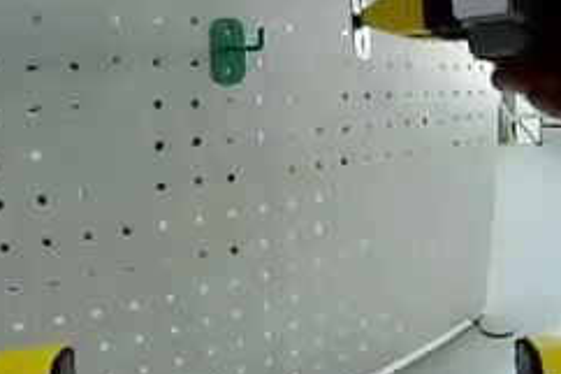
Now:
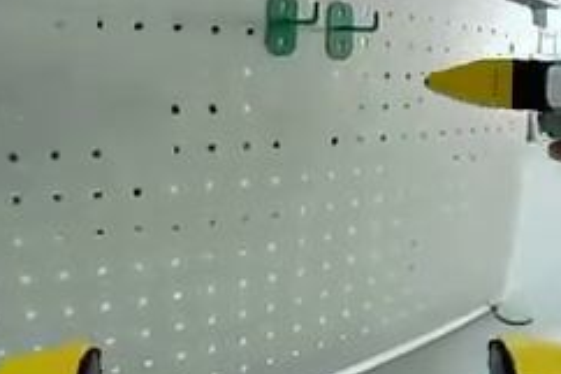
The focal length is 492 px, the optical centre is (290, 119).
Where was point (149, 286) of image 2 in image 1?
[110, 331]
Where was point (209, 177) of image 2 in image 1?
[163, 216]
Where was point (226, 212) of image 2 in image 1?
[182, 251]
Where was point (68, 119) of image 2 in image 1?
[9, 166]
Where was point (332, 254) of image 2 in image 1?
[299, 285]
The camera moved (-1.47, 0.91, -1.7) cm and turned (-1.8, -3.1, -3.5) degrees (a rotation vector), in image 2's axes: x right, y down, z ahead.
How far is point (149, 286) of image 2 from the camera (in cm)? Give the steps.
Same point in image 1: (110, 331)
Lens distortion: too large to triangulate
Depth ~ 30.8 cm
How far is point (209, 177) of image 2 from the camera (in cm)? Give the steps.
Same point in image 1: (163, 216)
Lens distortion: too large to triangulate
Depth ~ 32.4 cm
